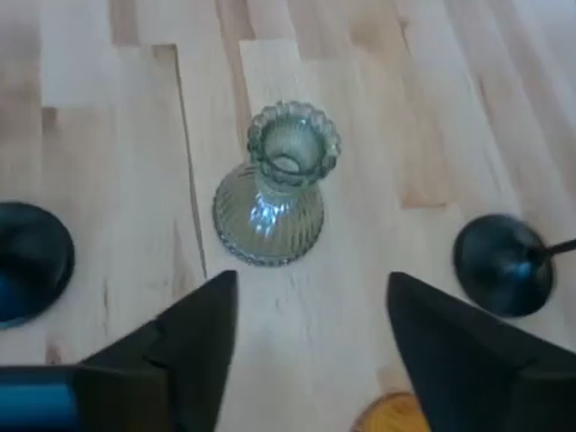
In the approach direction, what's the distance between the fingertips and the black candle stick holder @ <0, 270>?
Approx. 7.7 cm.
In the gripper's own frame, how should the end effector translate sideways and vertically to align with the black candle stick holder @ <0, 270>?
It's 15.1 cm left and 3.5 cm down in the gripper's frame.
